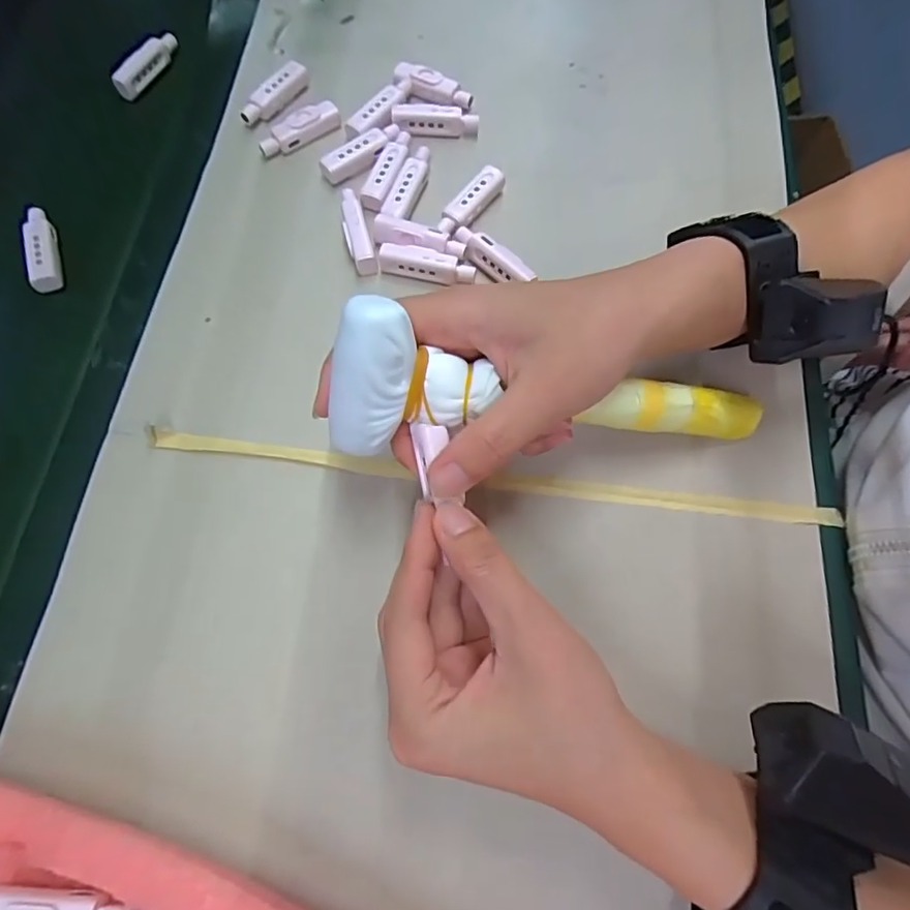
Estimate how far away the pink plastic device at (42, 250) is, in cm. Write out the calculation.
Edge pixels: (34, 206), (48, 293)
Real size ≈ 5.4 cm
Apparent size = sqrt((48 - 34)^2 + (293 - 206)^2) = 88 px
Focal length ≈ 580 px
Depth = focal length * real size / apparent size = 580 * 5.4 / 88 = 35.6 cm
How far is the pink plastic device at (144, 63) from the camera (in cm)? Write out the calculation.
Edge pixels: (173, 34), (118, 92)
Real size ≈ 5.7 cm
Apparent size = sqrt((173 - 118)^2 + (92 - 34)^2) = 80 px
Depth = focal length * real size / apparent size = 580 * 5.7 / 80 = 41.3 cm
